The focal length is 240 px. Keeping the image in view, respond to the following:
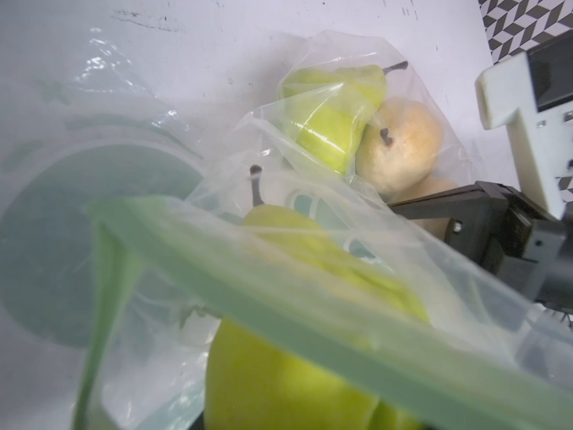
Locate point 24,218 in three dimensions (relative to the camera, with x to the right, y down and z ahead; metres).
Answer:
(-0.130, 0.002, 0.132)

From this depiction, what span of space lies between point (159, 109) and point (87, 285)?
108 mm

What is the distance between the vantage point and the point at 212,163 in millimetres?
177

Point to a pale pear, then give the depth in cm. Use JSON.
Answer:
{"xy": [400, 148], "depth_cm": 17.8}

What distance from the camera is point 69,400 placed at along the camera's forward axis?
4.97 inches

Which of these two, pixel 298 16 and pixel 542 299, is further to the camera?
pixel 298 16

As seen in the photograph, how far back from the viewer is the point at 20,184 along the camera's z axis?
134 millimetres

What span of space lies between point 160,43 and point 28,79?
0.074m

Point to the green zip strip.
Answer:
(285, 275)

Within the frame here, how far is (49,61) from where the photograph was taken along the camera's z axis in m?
0.149

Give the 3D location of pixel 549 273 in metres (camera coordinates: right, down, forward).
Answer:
(0.148, 0.031, 0.122)

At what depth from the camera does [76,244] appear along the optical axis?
0.139 meters

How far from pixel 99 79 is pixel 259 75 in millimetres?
108

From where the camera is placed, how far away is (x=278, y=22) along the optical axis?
228mm

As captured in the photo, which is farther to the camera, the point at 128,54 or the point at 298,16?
the point at 298,16

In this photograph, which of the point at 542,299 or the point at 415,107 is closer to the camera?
the point at 542,299

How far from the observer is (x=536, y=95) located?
12.0cm

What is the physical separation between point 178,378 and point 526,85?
23.7cm

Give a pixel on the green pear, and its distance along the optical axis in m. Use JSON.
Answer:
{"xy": [277, 372], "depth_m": 0.056}

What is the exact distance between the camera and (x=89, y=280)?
0.138 metres
